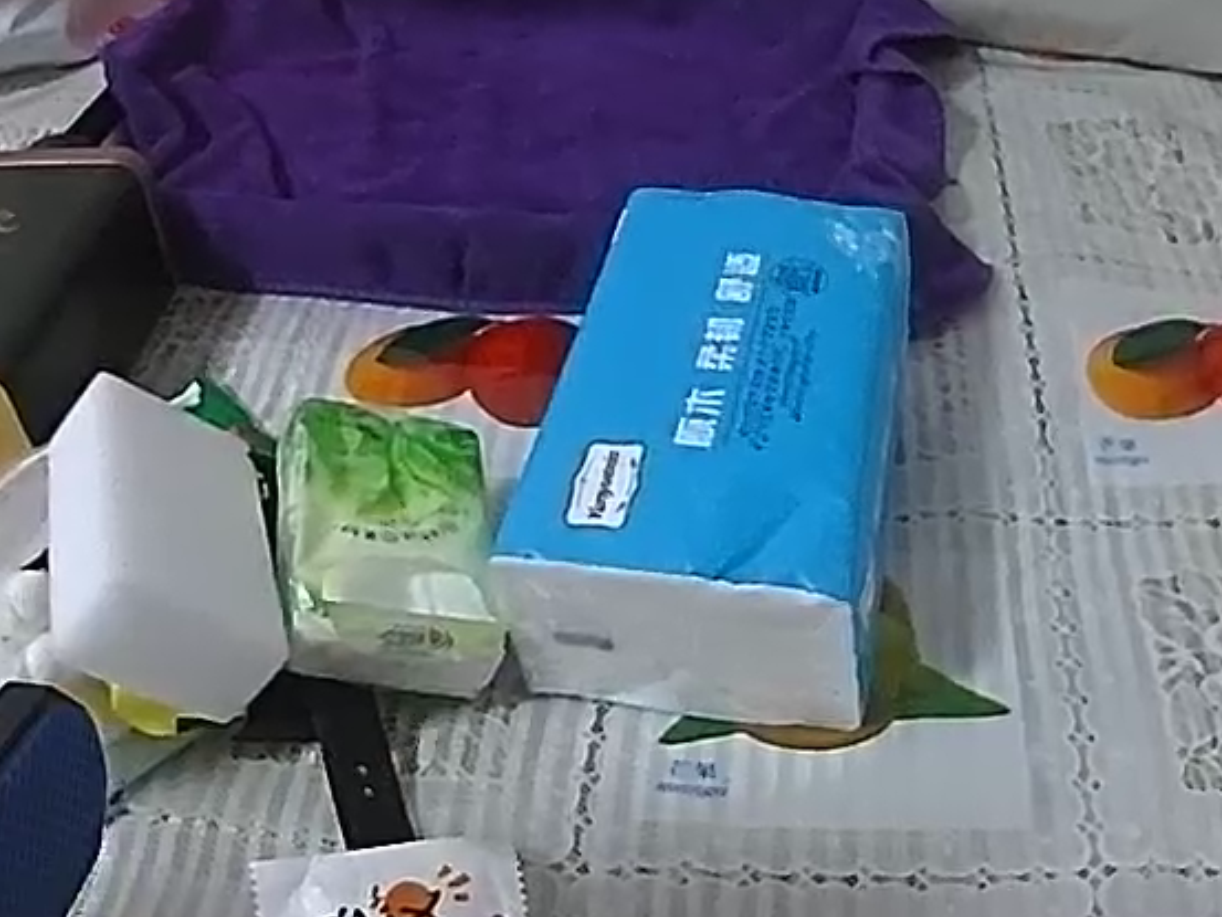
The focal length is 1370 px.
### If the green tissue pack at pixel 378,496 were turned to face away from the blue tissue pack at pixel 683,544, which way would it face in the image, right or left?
left

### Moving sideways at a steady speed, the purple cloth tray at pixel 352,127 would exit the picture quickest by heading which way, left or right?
left

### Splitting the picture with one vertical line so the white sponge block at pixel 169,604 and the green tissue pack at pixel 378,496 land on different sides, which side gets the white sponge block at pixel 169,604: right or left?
left

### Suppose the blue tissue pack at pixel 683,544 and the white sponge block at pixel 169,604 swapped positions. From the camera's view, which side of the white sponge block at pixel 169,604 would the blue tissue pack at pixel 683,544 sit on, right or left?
left

